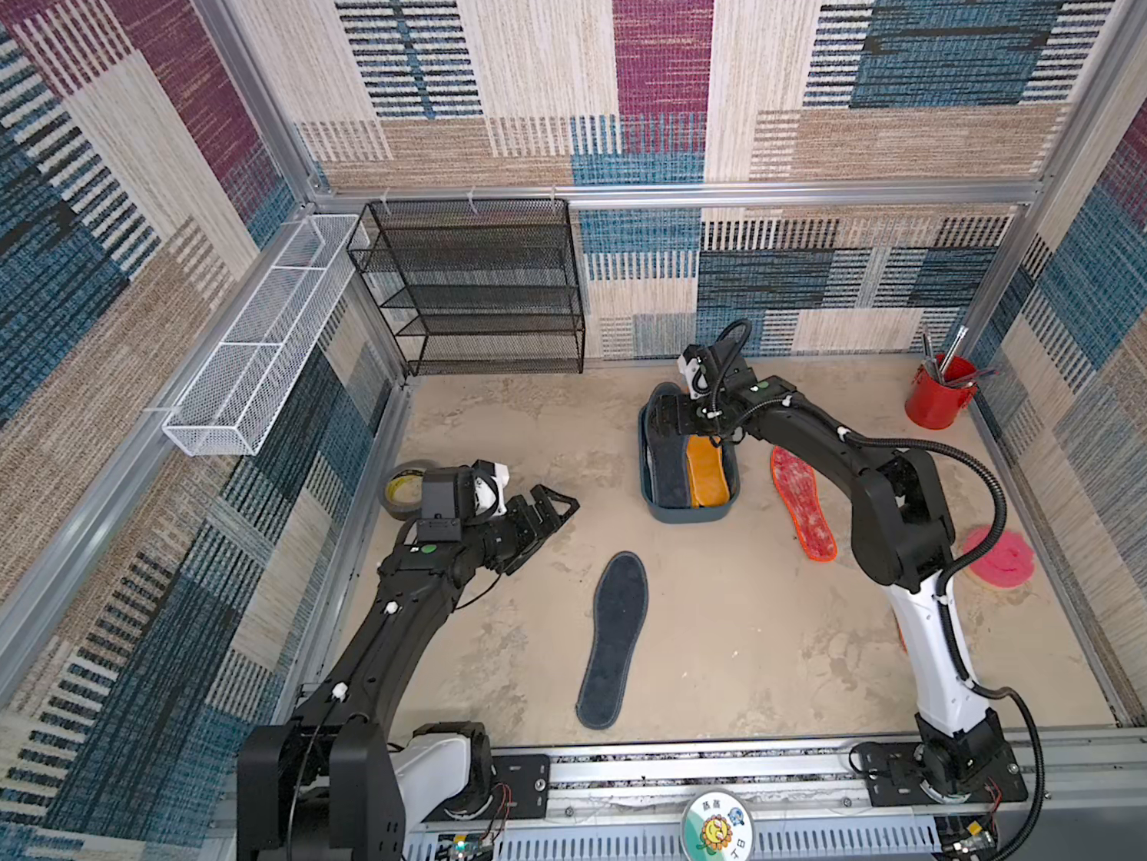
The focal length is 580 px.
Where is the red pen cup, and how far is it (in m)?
(938, 392), 1.050 m
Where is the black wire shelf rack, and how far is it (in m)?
(461, 281), 1.105 m
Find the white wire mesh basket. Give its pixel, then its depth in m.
(238, 394), 0.730 m
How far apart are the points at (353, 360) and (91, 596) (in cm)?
59.4
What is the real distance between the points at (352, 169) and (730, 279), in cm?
66.9
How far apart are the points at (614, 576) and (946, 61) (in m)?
0.899
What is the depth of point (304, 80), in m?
0.827
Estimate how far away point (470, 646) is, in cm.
87.4
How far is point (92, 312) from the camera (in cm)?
58.6
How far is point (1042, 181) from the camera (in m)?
0.946
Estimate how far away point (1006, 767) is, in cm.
75.4
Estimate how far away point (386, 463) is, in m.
1.105
